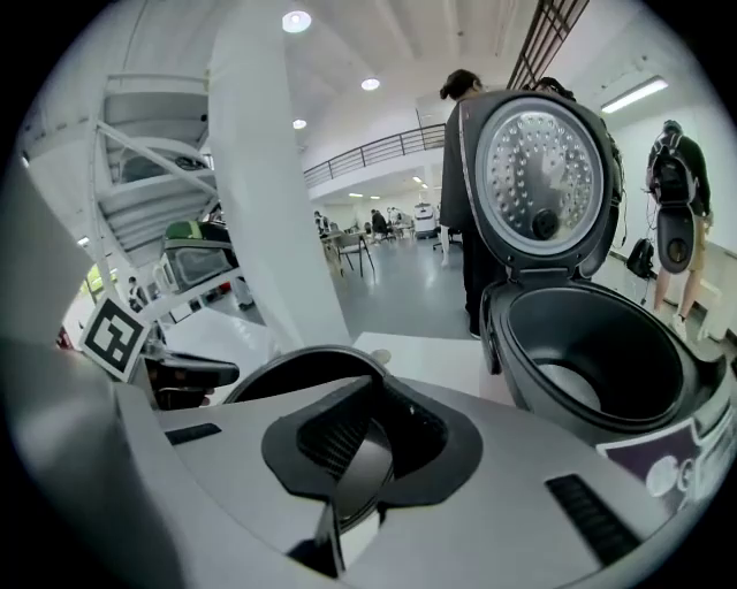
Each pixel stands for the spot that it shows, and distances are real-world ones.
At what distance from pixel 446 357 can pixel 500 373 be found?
247mm

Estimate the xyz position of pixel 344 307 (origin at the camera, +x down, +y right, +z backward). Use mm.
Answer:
(168, -362, -1939)

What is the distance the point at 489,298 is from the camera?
0.744 feet

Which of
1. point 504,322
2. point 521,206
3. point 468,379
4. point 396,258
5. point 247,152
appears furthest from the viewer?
point 396,258

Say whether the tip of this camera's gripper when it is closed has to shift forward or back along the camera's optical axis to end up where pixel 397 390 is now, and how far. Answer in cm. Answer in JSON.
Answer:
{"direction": "back", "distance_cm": 2.3}

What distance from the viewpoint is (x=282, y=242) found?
0.51m

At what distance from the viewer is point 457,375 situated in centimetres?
31.8

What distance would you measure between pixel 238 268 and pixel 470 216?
1.05m

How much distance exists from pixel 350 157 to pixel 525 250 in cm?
647.7

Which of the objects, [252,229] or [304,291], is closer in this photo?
[252,229]

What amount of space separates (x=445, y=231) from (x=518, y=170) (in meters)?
2.36

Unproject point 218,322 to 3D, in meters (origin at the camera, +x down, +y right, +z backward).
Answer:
(0.262, -1.393, -1.203)

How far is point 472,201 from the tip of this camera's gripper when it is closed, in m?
0.25

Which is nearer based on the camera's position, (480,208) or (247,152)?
(480,208)

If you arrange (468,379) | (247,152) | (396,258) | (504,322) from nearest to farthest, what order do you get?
1. (504,322)
2. (468,379)
3. (247,152)
4. (396,258)

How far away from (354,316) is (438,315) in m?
0.81

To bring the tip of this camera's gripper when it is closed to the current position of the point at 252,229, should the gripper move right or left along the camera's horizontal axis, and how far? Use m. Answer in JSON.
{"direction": "left", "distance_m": 0.361}

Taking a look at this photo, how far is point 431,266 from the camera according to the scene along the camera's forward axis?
2572 millimetres

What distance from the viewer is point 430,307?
1607mm

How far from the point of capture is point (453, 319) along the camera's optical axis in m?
1.38

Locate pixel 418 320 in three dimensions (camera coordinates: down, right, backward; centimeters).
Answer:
(23.8, 36.0, -147.0)

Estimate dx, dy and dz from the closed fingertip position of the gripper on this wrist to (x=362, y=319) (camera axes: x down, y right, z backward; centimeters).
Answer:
(20.3, -13.6, -156.3)

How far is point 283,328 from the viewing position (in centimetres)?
59.4

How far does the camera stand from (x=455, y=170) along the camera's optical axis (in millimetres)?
737

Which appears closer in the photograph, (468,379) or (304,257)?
(468,379)

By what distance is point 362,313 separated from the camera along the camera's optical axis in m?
1.76

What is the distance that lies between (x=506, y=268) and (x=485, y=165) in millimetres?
162
